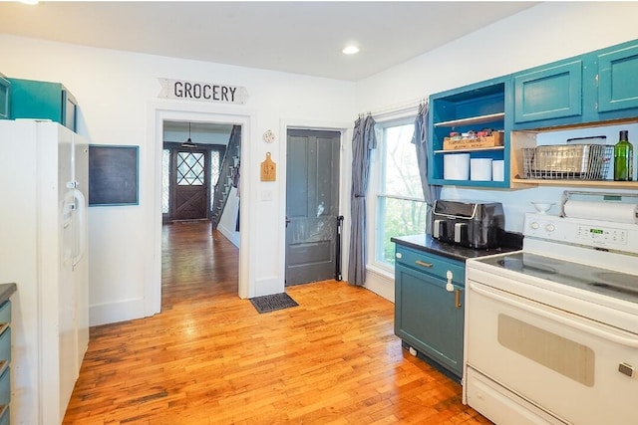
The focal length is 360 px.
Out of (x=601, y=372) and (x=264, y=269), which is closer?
(x=601, y=372)

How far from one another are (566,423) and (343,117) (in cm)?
364

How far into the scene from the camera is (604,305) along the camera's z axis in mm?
1564

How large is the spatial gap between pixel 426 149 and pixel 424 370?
186 cm

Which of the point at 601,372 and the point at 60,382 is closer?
the point at 601,372

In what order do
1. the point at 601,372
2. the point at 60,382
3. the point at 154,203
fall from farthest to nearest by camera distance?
the point at 154,203 → the point at 60,382 → the point at 601,372

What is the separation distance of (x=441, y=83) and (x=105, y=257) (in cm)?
355

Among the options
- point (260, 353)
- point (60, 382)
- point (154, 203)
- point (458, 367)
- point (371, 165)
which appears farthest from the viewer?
point (371, 165)

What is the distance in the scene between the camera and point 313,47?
130 inches

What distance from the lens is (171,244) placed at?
7.14 m

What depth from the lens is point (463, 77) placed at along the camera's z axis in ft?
10.0

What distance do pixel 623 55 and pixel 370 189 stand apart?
9.07ft

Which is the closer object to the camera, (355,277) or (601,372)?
(601,372)

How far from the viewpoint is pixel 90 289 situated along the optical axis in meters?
3.37

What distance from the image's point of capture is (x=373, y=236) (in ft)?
14.4

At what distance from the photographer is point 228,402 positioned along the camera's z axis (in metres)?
2.27

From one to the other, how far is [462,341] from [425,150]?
66.9 inches

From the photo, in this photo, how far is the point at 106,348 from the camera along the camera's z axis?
2932 millimetres

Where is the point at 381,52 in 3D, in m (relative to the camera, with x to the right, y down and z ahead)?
(0.59, -1.53, 3.42)

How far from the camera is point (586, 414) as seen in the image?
1643mm

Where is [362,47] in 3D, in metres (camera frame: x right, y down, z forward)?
(0.40, -1.52, 3.29)

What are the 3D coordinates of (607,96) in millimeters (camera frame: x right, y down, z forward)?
(1523, -616, 1891)

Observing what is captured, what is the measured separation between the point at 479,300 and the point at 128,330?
299cm
